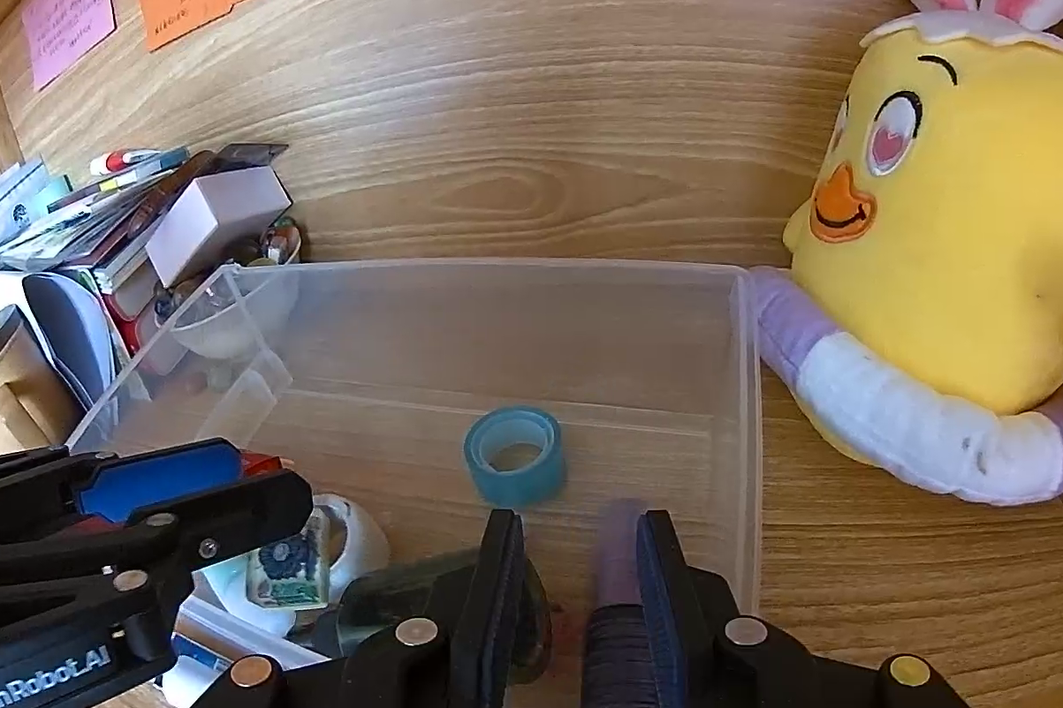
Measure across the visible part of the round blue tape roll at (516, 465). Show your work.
Actual span ≈ 3.7 cm
Edges: (465, 464), (563, 453)
Span in the image = √((563 - 465)² + (464 - 453)²) = 99 px
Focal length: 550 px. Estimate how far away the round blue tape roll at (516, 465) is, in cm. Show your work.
Distance from the camera = focal length · actual span / span in the image = 550 · 3.7 / 99 = 20.6 cm
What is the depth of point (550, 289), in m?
0.206
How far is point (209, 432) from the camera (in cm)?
23.4
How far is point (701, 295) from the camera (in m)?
0.193
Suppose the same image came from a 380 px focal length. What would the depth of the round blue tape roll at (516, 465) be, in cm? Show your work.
Distance from the camera = focal length · actual span / span in the image = 380 · 3.7 / 99 = 14.2 cm
